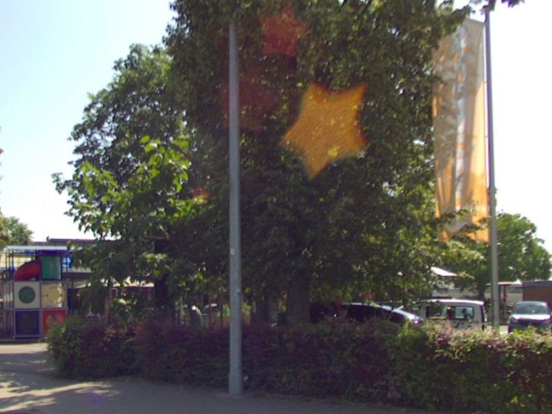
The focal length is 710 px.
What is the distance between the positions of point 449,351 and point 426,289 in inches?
185

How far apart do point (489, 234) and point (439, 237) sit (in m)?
0.77

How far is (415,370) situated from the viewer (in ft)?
29.3

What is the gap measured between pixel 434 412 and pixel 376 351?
3.17 feet

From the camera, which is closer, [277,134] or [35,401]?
[35,401]

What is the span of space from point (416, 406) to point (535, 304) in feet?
147

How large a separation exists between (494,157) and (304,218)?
356cm

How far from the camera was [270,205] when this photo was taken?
1082 centimetres

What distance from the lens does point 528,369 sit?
8.28 metres

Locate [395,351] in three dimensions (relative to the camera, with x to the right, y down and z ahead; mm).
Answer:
(1438, 1740, 9025)

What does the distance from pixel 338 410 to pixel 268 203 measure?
10.3 feet

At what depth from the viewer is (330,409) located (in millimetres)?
9075

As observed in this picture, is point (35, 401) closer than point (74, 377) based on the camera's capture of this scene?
Yes

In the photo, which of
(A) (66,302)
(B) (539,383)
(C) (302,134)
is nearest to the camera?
(B) (539,383)

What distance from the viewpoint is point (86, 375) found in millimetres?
12266

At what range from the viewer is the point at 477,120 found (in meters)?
12.7

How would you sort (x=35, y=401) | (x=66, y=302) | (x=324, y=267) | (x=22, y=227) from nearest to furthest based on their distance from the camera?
1. (x=35, y=401)
2. (x=324, y=267)
3. (x=66, y=302)
4. (x=22, y=227)

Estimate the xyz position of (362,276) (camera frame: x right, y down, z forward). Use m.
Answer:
(1.35, 1.10, 11.88)

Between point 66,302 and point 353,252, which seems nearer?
point 353,252

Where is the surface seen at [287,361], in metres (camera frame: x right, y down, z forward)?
(0.15, 2.07, 9.90)

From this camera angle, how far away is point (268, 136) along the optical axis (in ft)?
37.0

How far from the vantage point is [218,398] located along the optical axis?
32.3ft

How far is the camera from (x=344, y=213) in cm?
1042
